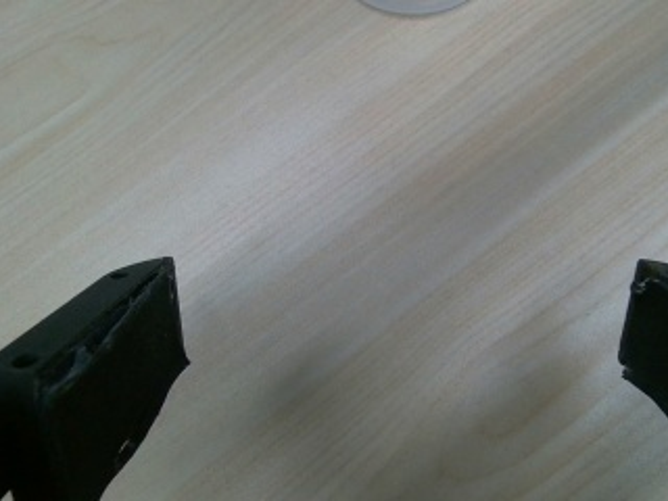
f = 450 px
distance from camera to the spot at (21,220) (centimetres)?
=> 14.9
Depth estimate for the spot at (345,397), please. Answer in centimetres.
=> 11.9
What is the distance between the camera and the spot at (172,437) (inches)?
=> 4.9
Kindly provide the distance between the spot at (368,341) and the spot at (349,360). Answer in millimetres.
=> 7
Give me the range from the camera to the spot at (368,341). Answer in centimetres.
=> 12.2
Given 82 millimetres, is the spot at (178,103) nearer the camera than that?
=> no
